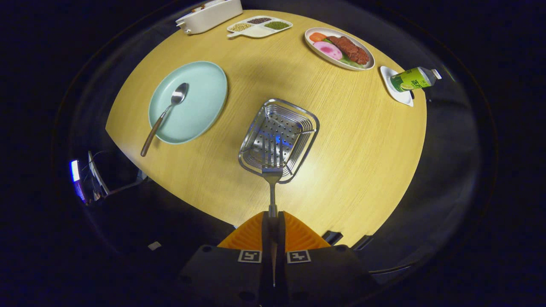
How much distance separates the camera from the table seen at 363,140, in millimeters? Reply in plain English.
The estimated depth of the table seen at 363,140 from the camera is 256mm.
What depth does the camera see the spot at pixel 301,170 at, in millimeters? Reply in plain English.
Relative to the camera, the spot at pixel 301,170 sits at a depth of 259mm.
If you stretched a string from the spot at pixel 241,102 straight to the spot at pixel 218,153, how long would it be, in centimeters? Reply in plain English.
The spot at pixel 241,102 and the spot at pixel 218,153 are 12.0cm apart.
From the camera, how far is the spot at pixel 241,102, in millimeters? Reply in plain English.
The camera sees the spot at pixel 241,102 at a depth of 242mm.
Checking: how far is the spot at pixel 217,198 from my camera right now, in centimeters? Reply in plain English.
The spot at pixel 217,198 has a depth from the camera of 26.7cm.
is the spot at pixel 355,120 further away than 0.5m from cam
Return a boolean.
false
